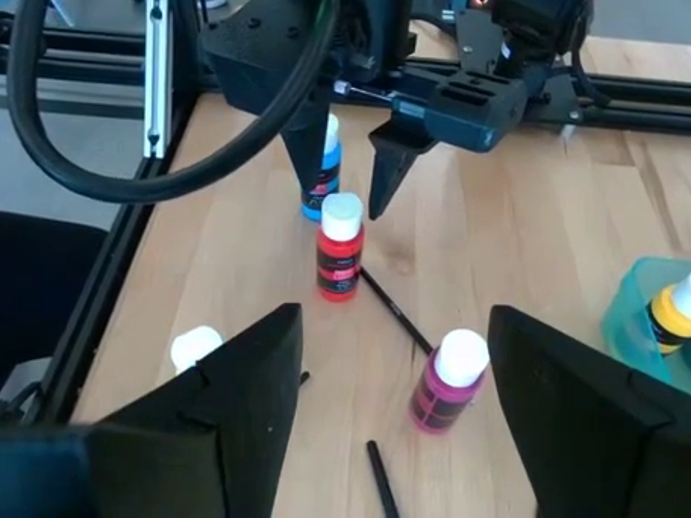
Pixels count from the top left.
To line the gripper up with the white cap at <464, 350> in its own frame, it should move 4.9 centimeters to the right and 9.4 centimeters down.
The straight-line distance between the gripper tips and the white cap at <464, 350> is 17.1 centimeters.
